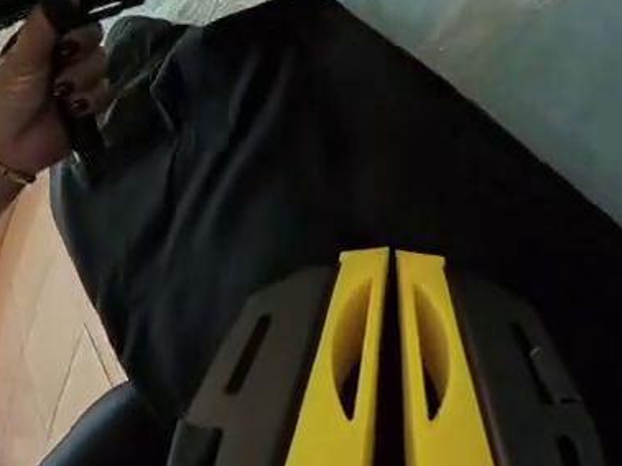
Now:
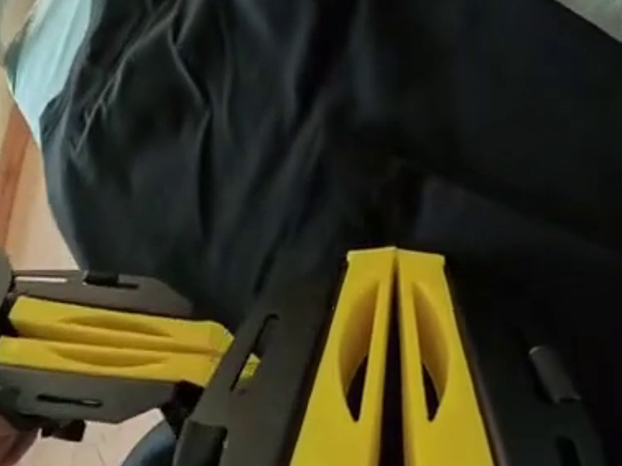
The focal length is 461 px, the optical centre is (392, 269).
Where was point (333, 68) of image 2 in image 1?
[267, 110]
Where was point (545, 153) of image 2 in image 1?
[389, 168]
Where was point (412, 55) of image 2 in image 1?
[318, 102]
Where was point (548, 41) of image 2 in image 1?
[402, 91]
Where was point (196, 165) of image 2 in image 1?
[167, 179]
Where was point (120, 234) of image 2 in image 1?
[103, 230]
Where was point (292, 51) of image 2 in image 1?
[242, 97]
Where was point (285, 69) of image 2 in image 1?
[236, 110]
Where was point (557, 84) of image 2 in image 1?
[402, 121]
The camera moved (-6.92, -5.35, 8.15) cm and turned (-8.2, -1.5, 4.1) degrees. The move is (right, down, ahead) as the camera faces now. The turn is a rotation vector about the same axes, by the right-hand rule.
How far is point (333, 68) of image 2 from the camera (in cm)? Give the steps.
Same point in image 1: (267, 110)
Lens distortion: too large to triangulate
Depth ≈ 26.1 cm
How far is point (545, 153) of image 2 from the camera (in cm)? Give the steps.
Same point in image 1: (389, 168)
Lens distortion: too large to triangulate
Depth ≈ 19.8 cm
